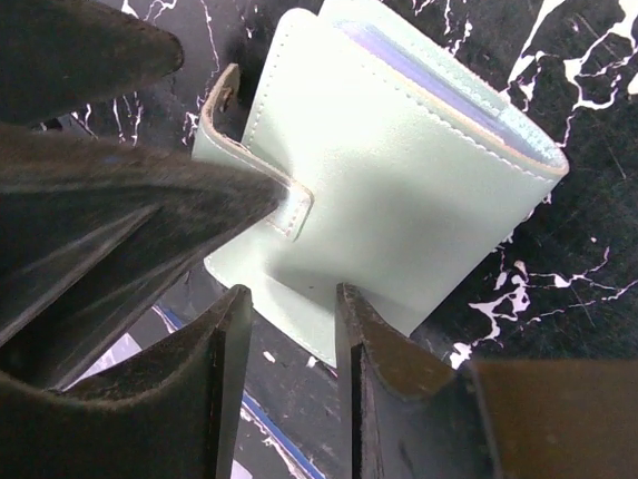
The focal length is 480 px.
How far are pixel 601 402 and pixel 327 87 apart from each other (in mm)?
101

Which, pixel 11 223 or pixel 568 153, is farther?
pixel 568 153

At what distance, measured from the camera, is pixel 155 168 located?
10.1 centimetres

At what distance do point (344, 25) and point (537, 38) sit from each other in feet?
0.164

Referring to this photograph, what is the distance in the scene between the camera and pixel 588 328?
0.128 metres

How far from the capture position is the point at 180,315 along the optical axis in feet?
0.887

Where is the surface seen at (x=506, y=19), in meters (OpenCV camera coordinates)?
(0.045, -0.053, 0.115)

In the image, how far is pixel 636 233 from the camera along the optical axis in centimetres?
11.3

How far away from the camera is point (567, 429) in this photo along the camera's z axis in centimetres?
3.1

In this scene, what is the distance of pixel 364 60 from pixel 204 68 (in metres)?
0.097

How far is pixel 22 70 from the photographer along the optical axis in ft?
0.490

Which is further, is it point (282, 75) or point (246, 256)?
point (246, 256)

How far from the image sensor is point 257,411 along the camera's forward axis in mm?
250

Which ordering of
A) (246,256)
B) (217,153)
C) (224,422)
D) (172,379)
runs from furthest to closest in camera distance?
(246,256) → (217,153) → (224,422) → (172,379)

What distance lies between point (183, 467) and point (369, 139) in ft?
0.272

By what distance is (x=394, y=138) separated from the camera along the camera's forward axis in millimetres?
118

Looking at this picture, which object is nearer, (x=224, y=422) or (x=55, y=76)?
(x=224, y=422)

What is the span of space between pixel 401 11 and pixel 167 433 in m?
0.118

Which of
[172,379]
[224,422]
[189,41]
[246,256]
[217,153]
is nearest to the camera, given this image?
[172,379]

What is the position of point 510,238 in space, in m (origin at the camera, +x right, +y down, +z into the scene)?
(0.053, 0.000, 0.134)

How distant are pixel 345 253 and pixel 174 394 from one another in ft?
0.258

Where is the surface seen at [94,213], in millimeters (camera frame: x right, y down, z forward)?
(-46, -5, 98)

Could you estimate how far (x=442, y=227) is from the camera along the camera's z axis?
0.413ft
